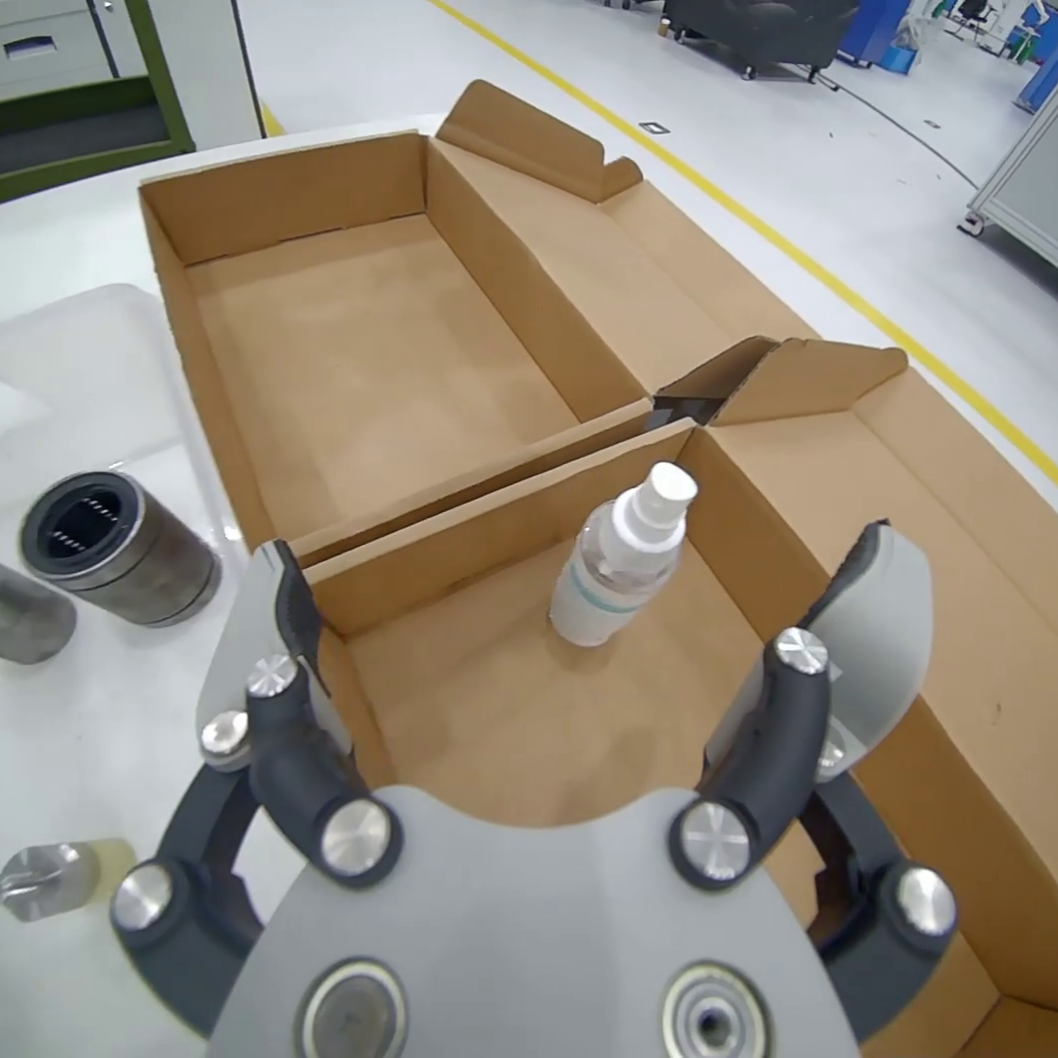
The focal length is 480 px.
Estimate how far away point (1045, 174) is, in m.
1.867
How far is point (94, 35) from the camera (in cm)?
108.5
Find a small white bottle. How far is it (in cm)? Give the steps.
Pixel: (625, 556)
Edge pixels: (582, 528), (665, 580)
Apparent size = √((665 − 582)² + (580 − 528)²) = 98 px
True size ≈ 3.7 cm
Depth = focal length × true size ÷ apparent size = 480 × 3.7 ÷ 98 = 18.1 cm
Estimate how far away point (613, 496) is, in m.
0.277
